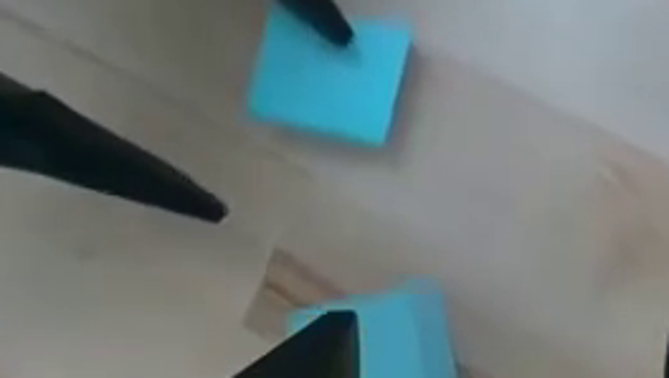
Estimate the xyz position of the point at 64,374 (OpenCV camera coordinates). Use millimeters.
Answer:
(-75, 52, 241)

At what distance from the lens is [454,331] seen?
0.207 m

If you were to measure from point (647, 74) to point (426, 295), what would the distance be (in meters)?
0.077

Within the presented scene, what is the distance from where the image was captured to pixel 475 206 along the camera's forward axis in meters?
0.208

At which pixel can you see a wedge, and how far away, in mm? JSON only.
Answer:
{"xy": [386, 358], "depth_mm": 182}

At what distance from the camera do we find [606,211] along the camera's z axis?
0.197 m

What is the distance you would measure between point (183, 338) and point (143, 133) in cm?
5.8

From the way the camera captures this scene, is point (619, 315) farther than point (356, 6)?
No

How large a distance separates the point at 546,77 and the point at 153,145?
0.109 m

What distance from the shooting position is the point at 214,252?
0.229m

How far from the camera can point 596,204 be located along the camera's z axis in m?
0.198

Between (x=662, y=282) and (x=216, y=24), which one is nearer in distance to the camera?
(x=662, y=282)

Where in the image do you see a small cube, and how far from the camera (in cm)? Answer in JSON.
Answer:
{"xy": [335, 77], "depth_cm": 20.9}

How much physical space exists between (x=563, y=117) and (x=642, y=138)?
2.0 cm

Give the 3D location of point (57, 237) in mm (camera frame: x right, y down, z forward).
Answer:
(-77, 14, 244)

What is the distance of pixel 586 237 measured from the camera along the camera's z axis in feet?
0.651

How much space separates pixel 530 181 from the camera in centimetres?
20.4

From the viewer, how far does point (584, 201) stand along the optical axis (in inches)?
7.84

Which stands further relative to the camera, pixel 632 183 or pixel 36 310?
pixel 36 310
